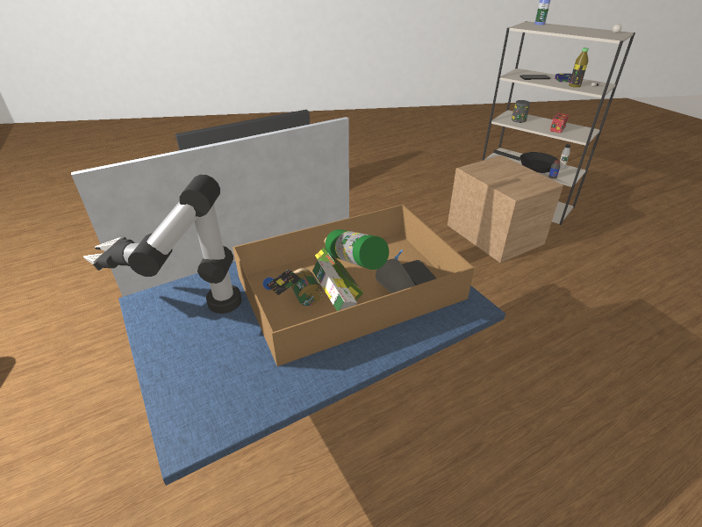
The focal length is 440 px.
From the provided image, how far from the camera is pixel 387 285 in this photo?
1.310 meters

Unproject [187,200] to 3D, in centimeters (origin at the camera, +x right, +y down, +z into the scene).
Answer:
(-39.6, -15.2, 107.2)

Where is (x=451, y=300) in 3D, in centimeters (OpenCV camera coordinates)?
(29.7, 11.0, 130.7)

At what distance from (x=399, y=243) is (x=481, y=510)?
91.2cm

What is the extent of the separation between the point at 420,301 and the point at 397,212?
0.425m

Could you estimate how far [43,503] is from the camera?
1450mm

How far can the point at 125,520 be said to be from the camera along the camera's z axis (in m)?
1.408

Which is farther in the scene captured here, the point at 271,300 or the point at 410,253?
the point at 410,253

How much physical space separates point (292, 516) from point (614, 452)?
1150 mm

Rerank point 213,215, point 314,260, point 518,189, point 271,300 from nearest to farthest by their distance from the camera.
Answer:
point 213,215 → point 271,300 → point 314,260 → point 518,189

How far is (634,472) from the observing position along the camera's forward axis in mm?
1528

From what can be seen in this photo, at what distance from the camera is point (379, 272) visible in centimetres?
133.4

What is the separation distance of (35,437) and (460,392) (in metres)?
1.619

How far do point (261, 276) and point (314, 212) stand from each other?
22.69 inches

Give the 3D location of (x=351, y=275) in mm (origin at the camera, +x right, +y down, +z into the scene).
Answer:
(1, 38, 1426)

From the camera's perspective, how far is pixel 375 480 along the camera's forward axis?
59.31 inches

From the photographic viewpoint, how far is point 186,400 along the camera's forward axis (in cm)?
105.6

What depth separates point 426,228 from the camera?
56.92 inches

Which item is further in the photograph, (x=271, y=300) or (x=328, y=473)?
(x=328, y=473)

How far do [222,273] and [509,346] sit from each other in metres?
1.360

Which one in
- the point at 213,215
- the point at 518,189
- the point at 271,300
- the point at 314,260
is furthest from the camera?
the point at 518,189

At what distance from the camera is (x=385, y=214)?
154.0 cm
